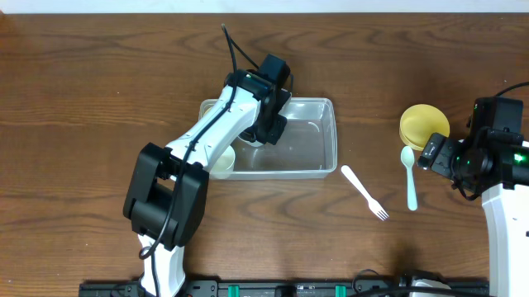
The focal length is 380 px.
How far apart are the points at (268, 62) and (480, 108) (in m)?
0.35
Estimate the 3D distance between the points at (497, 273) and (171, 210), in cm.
39.9
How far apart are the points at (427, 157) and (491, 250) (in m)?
0.24
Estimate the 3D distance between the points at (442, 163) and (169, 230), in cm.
46.6
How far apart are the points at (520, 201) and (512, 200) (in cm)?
0.9
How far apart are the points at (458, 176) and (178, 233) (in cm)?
44.9
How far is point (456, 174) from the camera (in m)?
0.62
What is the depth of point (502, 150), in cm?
46.9
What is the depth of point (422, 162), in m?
0.68
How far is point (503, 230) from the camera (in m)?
0.44
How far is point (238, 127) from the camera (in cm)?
57.9
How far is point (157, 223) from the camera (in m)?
0.50
